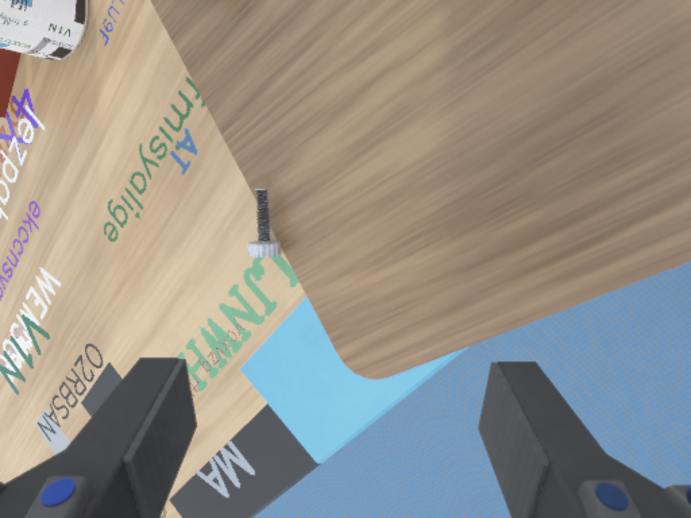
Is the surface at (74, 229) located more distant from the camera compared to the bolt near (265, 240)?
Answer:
yes
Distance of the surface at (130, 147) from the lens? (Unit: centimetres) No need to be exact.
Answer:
about 22 centimetres
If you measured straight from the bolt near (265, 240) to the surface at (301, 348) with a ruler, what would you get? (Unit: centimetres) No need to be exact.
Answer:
about 5 centimetres
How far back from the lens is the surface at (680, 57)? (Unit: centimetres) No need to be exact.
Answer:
about 12 centimetres
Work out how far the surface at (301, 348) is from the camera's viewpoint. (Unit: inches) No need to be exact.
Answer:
about 8 inches
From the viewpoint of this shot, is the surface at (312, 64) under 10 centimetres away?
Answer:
no
